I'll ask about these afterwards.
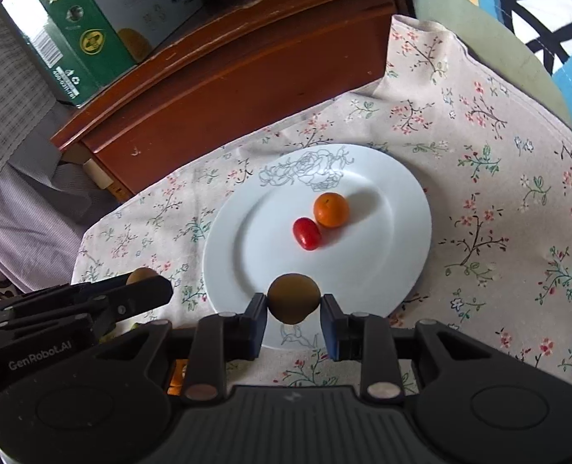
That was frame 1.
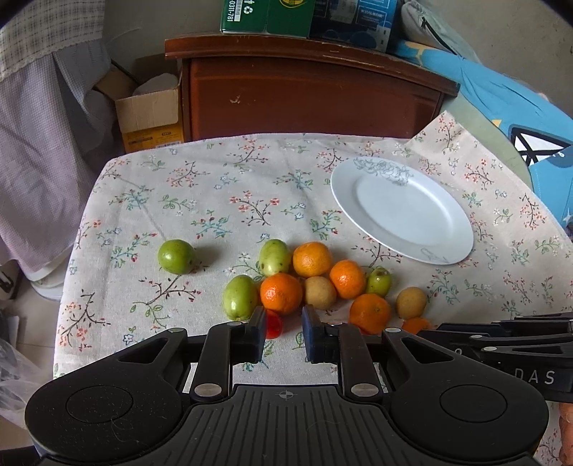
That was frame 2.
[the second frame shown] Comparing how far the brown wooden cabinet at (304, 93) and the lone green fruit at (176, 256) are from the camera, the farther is the brown wooden cabinet.
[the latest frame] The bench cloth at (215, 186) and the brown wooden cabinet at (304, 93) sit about 19.2 centimeters from each other.
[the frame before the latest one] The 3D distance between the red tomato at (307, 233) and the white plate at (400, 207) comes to 7.9 centimeters.
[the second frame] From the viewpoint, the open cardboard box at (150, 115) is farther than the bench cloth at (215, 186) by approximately 9.8 centimeters.
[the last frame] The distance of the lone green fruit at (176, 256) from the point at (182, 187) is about 12.8 centimeters.
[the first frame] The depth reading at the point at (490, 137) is 21.8 centimeters.
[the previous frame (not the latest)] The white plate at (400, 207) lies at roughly 23.8 centimeters from the camera.
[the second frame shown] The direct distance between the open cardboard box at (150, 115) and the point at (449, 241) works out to 51.8 centimeters.
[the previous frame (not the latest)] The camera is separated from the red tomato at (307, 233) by 24.8 centimeters.
